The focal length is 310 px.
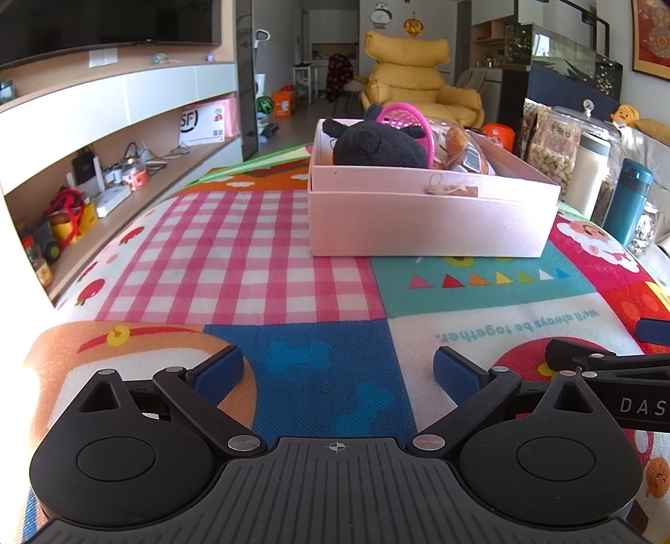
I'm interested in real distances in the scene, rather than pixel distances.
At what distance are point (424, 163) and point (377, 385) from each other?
0.587ft

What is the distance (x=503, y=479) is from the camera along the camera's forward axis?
0.04 m

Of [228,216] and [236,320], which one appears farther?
[228,216]

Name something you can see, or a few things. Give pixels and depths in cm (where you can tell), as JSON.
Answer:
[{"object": "colourful patchwork mat", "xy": [260, 259], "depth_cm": 22.5}, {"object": "black plush toy", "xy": [376, 145], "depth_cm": 22.6}, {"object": "pink plastic basket", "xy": [408, 115]}, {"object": "pink box", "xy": [427, 218], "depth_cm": 21.0}, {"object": "teal flask", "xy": [629, 200]}]

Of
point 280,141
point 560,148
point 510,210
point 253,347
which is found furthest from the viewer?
point 280,141

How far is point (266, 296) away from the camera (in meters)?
0.20

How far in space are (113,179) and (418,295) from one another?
4.685ft

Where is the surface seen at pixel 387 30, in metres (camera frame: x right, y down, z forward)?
(0.849, -4.036, 3.920)

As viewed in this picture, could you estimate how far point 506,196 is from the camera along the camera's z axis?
20.0cm

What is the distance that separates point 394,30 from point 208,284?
5.57m

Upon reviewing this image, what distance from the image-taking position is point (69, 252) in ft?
2.36

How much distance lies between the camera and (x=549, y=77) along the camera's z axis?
4.657 ft

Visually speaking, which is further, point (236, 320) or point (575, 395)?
point (236, 320)

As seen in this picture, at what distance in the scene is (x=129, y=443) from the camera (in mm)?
52

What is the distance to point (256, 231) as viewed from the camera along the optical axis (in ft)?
0.84

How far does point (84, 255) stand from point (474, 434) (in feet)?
3.38

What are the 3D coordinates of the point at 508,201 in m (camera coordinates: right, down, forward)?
(0.128, -0.055, 0.202)

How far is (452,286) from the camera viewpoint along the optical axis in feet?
0.67
